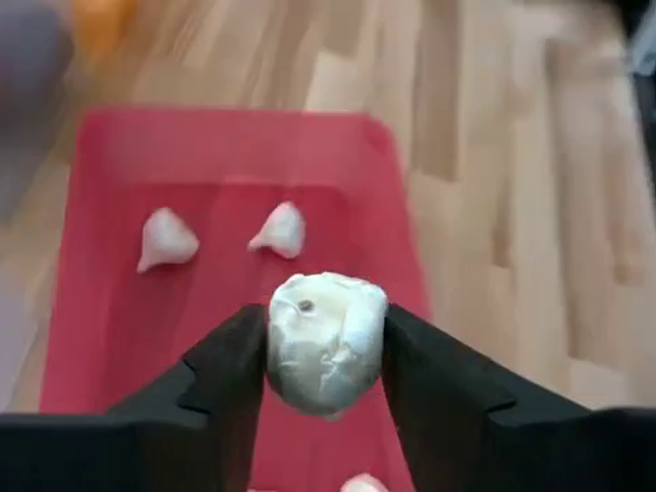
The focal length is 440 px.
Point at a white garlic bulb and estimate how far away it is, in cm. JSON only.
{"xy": [327, 309], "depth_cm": 9.8}
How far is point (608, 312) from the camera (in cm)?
33.7
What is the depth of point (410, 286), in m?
0.247
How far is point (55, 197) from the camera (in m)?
0.296
